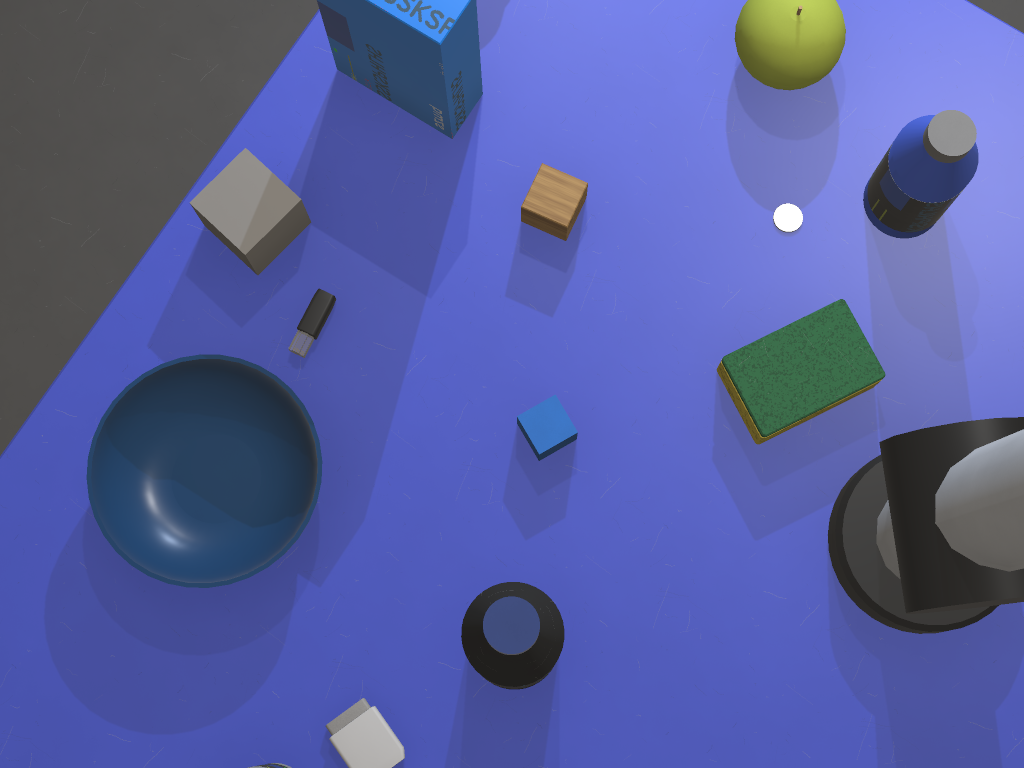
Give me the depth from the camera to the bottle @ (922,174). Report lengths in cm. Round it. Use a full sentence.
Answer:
As far as I can tell, the bottle @ (922,174) is 104 centimeters from the camera.
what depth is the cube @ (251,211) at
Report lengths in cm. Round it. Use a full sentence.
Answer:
The photo places the cube @ (251,211) at a depth of 110 centimeters.
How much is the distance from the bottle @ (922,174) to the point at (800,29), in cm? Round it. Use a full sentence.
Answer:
The 3D distance between the bottle @ (922,174) and the point at (800,29) comes to 14 centimeters.
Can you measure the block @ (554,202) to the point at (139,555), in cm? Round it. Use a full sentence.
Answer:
The direct distance between the block @ (554,202) and the point at (139,555) works out to 36 centimeters.
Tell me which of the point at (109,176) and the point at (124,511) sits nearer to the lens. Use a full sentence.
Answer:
Between the point at (109,176) and the point at (124,511), the one that comes first in depth is the point at (124,511).
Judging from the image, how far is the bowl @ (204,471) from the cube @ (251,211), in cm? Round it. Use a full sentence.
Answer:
In the real scene, the bowl @ (204,471) and the cube @ (251,211) are separated by 18 centimeters, point to point.
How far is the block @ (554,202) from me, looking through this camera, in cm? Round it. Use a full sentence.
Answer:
In this image, the depth of the block @ (554,202) is roughly 112 centimeters.
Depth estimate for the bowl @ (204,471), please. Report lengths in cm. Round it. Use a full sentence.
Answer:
The bowl @ (204,471) appears at a camera distance of 111 centimeters.
